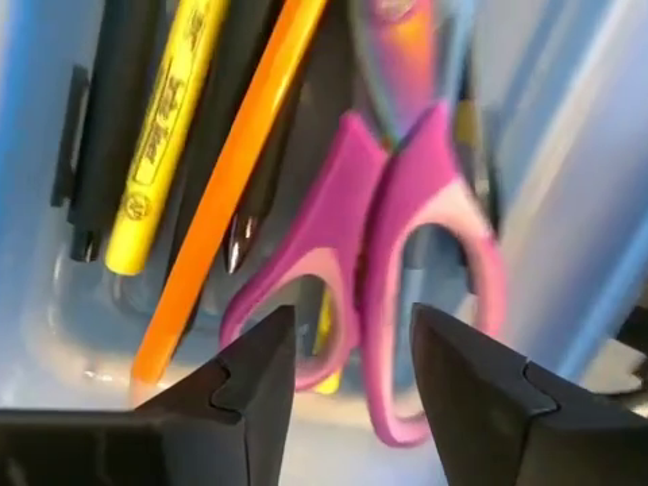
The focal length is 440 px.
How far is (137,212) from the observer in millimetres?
100

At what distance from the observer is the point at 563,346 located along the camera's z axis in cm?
16.8

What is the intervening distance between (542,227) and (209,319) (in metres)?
0.112

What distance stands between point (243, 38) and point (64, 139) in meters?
0.046

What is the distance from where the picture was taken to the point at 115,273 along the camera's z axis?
0.356ft

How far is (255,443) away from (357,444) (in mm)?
103

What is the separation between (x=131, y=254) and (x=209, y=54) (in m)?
0.050

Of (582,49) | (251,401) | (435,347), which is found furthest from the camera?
(582,49)

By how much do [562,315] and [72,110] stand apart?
0.169 metres

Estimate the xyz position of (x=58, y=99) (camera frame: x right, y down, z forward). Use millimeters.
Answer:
(-59, -32, 93)

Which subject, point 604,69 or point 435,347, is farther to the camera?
point 604,69

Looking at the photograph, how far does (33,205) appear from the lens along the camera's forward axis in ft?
0.320

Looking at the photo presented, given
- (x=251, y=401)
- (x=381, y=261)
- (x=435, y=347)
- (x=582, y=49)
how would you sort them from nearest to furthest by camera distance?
1. (x=251, y=401)
2. (x=435, y=347)
3. (x=381, y=261)
4. (x=582, y=49)

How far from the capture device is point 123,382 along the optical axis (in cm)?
11.9

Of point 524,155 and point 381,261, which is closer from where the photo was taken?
point 381,261

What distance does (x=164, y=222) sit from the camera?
107 mm

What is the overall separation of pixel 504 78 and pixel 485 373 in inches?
3.60

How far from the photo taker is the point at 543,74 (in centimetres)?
13.0

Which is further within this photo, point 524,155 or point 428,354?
point 524,155

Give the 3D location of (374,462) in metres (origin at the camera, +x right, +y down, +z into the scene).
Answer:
(0.018, 0.081, 0.161)

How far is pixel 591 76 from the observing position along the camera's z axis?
0.136 metres

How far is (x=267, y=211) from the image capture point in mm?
111

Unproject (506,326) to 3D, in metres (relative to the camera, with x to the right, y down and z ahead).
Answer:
(0.064, 0.029, 0.157)
